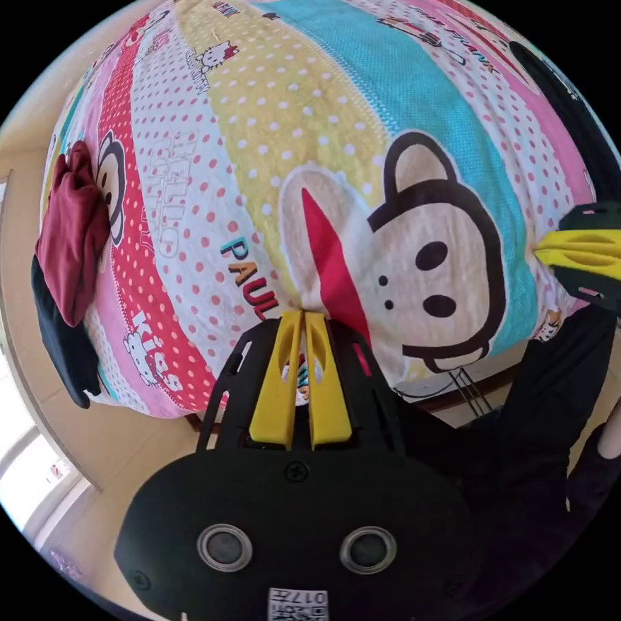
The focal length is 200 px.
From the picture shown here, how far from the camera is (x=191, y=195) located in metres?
0.129

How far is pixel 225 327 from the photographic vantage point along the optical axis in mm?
158

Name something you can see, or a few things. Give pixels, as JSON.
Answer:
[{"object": "cartoon-print bed sheet", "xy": [331, 113]}, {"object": "red long sleeve", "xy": [70, 232]}, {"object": "black garment", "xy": [63, 345]}]

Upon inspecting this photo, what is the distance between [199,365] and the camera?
0.595ft

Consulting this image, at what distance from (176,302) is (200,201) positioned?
93 mm

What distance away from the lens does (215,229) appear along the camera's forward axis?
0.133 m

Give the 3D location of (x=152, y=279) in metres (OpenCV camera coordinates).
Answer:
(-0.157, -0.032, 0.160)

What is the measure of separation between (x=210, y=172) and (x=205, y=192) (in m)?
0.016

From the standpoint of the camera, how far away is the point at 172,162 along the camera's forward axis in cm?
12.3

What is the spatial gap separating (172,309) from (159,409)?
212mm

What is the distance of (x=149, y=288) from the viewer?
16.4 cm

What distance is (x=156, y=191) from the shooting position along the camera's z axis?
13.2 centimetres

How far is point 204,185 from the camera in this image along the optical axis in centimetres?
12.5

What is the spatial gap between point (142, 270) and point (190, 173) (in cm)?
11.0

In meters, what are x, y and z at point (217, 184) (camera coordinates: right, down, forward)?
(-0.068, -0.094, 0.123)
